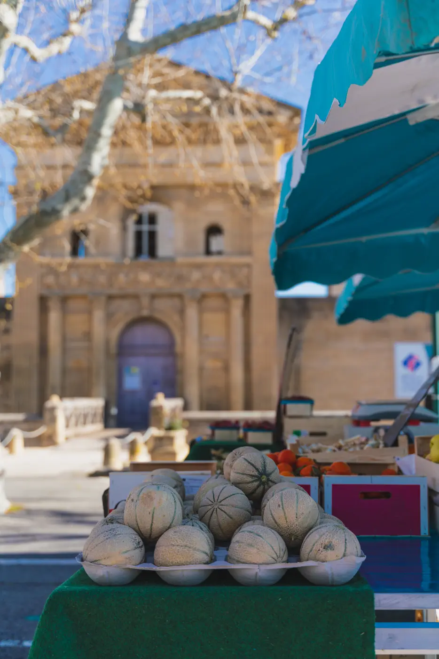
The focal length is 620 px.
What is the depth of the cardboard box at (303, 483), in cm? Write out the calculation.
Opposite edges: (281, 476), (319, 501)
True span ≈ 26.9 cm
Span in the image = √((319 − 281)² + (501 − 476)²) = 45 px
Distance = focal length × true span ÷ span in the image = 620 × 26.9 ÷ 45 = 370.6 cm
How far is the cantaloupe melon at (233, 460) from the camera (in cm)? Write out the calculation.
Opposite edges: (224, 477), (254, 448)
True span ≈ 24.3 cm
Span in the image = √((254 − 224)² + (477 − 448)²) = 42 px
Distance = focal length × true span ÷ span in the image = 620 × 24.3 ÷ 42 = 358.7 cm
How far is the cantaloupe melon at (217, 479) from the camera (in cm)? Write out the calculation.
Opposite edges: (203, 482), (223, 475)
True span ≈ 11.9 cm
Span in the image = √((223 − 203)² + (482 − 475)²) = 21 px
Distance = focal length × true span ÷ span in the image = 620 × 11.9 ÷ 21 = 351.3 cm
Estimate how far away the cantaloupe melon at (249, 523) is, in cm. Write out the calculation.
Opposite edges: (232, 536), (263, 524)
True span ≈ 14.8 cm
Span in the image = √((263 − 232)² + (536 − 524)²) = 33 px
Distance = focal length × true span ÷ span in the image = 620 × 14.8 ÷ 33 = 278.1 cm
